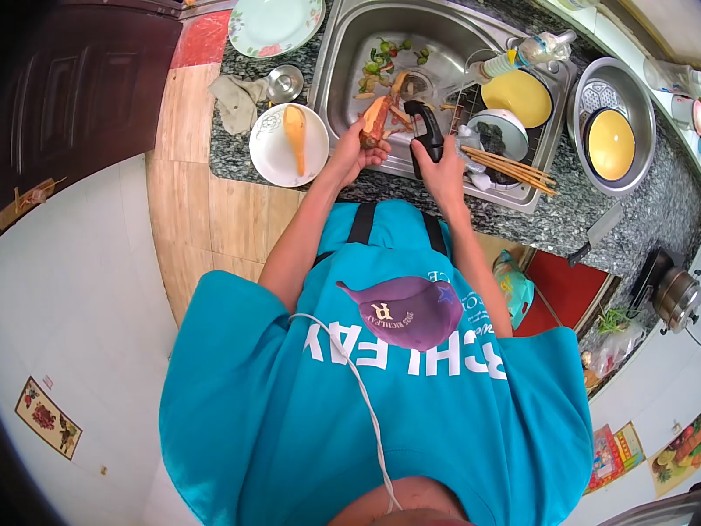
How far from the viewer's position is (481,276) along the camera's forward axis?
37.7 centimetres

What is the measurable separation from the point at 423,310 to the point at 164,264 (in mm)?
2011

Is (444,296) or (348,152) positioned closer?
(444,296)

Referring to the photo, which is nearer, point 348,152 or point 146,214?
point 348,152

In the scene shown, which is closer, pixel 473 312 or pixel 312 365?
pixel 312 365

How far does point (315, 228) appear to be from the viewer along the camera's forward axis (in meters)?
0.423

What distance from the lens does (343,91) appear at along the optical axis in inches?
23.21

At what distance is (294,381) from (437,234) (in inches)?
14.19

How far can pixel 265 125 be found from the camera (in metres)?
0.493

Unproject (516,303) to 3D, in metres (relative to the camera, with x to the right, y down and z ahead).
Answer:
(0.827, 0.210, 1.153)

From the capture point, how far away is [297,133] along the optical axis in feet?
1.565

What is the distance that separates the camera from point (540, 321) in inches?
49.83

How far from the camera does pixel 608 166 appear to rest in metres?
0.359

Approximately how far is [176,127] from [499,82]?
1.542 meters

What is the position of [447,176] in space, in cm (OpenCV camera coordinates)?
(15.6, -14.1, 40.1)

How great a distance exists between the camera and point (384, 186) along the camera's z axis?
22.29 inches

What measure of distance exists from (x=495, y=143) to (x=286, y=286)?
52.5cm

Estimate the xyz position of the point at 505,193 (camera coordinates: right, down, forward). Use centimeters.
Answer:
(36.6, -16.6, 54.7)

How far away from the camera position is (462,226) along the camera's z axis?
39.5 centimetres

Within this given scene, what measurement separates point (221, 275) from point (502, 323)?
412 millimetres

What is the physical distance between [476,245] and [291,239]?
28.8cm

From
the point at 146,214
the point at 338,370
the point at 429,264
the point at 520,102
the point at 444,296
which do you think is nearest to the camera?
the point at 338,370

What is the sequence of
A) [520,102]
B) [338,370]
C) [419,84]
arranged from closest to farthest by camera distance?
[338,370]
[520,102]
[419,84]
